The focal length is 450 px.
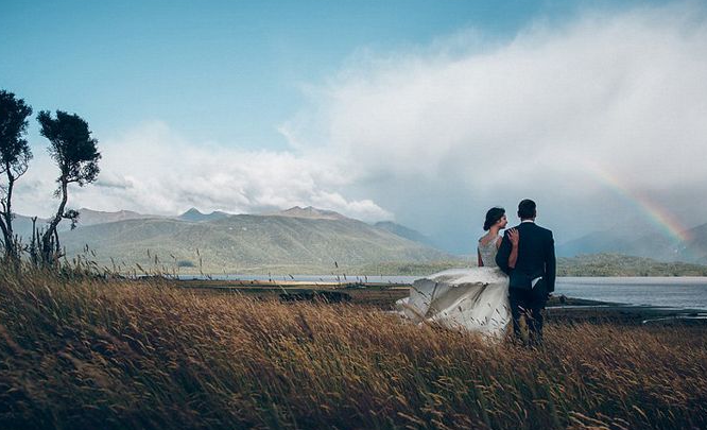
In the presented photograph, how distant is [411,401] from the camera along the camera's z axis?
501 centimetres

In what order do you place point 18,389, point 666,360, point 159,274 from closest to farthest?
point 18,389 → point 666,360 → point 159,274

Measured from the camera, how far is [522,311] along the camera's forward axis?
8028 mm

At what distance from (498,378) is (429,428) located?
6.18ft

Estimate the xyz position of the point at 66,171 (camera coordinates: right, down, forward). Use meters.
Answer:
(-26.49, -3.88, 41.07)

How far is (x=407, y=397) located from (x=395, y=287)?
3841 cm

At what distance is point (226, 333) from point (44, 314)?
8.85 feet

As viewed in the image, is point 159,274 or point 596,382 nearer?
point 596,382

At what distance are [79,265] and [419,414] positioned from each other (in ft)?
24.9

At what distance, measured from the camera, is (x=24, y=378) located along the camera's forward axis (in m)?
4.47

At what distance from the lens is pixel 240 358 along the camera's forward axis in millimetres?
5401

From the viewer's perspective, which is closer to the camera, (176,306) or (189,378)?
(189,378)

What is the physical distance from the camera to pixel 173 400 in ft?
15.0

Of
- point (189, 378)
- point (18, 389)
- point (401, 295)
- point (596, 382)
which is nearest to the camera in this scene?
point (18, 389)

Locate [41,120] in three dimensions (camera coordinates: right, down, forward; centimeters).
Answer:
(-2772, -827, 3986)

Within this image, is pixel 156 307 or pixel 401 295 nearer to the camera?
pixel 156 307

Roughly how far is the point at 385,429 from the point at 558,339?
18.1 feet

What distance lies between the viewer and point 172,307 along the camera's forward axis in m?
7.10

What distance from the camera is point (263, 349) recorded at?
18.7 ft

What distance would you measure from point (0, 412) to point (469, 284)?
25.4 ft

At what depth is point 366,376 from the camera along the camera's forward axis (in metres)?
5.04

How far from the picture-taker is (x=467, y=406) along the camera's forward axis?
4741 mm

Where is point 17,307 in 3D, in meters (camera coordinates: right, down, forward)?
(-4.99, 1.39, 6.48)
